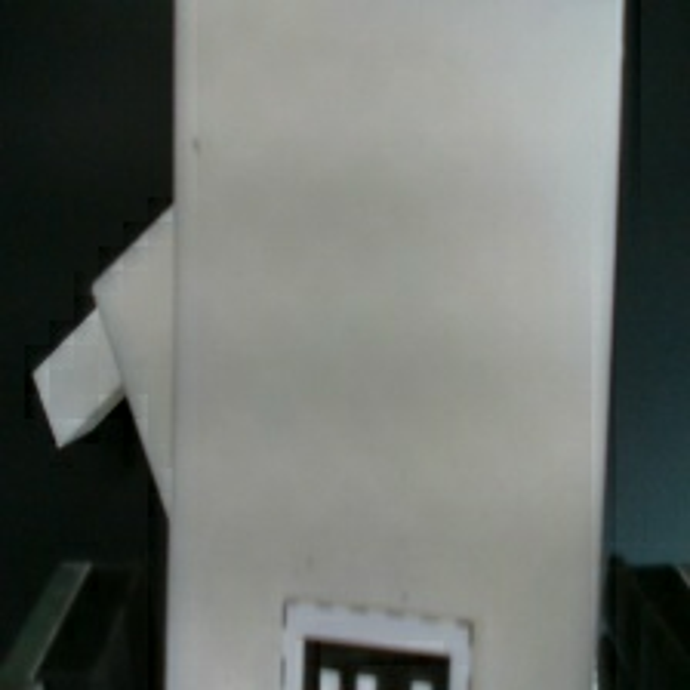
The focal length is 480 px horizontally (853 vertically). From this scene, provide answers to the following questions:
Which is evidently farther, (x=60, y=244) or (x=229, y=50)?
(x=60, y=244)

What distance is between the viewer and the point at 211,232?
0.065 m

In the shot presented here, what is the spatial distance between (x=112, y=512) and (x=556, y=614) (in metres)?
0.218

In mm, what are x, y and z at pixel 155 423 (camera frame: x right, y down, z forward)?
(-39, 10, 98)

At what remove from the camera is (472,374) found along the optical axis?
0.218ft

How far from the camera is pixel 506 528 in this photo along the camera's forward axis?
67mm

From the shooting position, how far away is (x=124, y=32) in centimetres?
22.6

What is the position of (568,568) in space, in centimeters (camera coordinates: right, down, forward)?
(3.0, 1.8, 6.7)

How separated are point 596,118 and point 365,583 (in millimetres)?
47

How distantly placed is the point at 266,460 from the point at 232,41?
3.2 centimetres

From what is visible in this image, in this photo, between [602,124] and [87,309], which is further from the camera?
[87,309]

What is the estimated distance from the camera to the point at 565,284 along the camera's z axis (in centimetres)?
6.6

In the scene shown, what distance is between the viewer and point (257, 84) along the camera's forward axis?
0.211ft

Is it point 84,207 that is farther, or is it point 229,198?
point 84,207

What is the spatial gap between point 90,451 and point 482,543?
21.6cm

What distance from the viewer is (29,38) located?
22.5 cm

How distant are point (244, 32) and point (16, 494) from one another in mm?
229

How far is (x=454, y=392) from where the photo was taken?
0.066 meters

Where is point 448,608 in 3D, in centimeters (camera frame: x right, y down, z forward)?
(1.4, 2.1, 6.7)

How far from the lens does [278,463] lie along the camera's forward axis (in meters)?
0.066
